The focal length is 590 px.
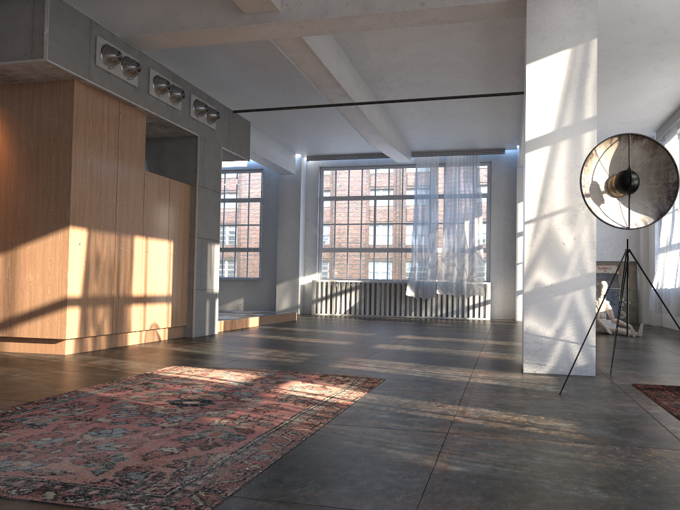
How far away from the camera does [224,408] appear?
3344 millimetres

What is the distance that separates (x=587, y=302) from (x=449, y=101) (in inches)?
244

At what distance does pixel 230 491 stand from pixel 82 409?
166cm

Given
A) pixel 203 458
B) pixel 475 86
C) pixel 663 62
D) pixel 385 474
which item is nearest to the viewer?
pixel 385 474

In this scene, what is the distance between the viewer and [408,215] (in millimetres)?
14382

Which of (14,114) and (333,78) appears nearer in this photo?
(14,114)

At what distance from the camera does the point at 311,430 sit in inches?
115

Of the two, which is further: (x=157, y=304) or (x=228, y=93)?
(x=228, y=93)

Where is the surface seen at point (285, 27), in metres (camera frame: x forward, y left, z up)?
(6.02, 0.82, 2.46)

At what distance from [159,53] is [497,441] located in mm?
7625

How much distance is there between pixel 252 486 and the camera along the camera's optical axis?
82.7 inches

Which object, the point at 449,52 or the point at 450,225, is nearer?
the point at 449,52

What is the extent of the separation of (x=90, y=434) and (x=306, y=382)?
5.80 ft

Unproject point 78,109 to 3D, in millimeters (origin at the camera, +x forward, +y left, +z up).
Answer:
(5835, 2849, 1567)

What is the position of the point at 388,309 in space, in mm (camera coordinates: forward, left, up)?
(14087, -554, -988)

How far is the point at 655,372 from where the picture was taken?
524cm

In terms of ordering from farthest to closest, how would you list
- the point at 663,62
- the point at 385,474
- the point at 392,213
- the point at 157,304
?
the point at 392,213 > the point at 663,62 > the point at 157,304 > the point at 385,474

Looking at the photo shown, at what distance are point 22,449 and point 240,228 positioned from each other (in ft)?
43.2

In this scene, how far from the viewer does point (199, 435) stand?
9.06ft

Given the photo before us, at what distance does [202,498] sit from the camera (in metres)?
1.97

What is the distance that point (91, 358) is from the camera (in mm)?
5499

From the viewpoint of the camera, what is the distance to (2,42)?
5411 mm

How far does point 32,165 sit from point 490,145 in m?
9.87
